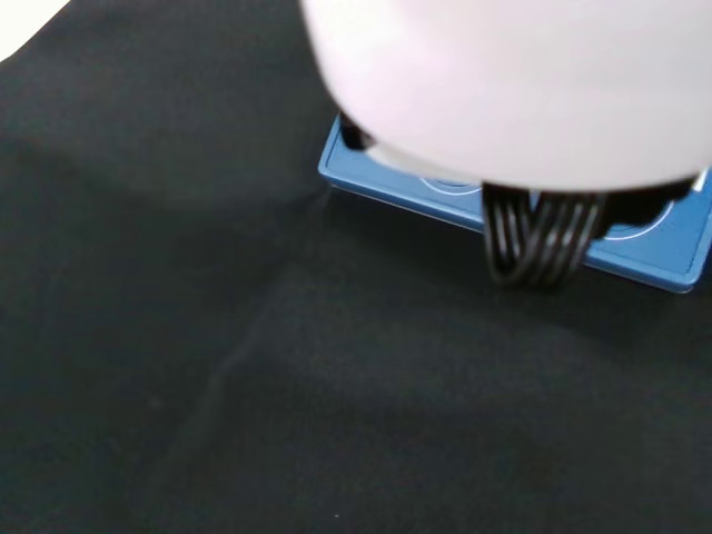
Comparing the spot at 187,60 with the spot at 472,282, the object at greater depth is the spot at 187,60.
Comparing the spot at 691,492 with the spot at 623,280, the object at greater depth is the spot at 623,280.
The z-distance from the camera to the spot at 582,391 is 25.2 cm.
